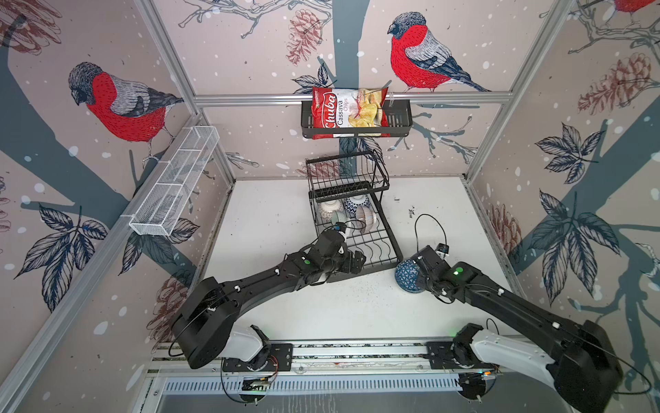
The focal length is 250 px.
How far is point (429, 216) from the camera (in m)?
0.713
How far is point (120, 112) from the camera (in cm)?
66.4
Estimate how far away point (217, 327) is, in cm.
41.4
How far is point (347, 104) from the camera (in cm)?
88.1
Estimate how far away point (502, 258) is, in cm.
100.6
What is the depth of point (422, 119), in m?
1.042
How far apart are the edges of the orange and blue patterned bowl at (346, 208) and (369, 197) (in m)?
0.109
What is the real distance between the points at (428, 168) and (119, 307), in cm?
125.1
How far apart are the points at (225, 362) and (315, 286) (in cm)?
36.3
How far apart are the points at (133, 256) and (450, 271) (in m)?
0.845
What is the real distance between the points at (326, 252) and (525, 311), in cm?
42.9
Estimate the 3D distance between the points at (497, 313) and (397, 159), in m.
0.816
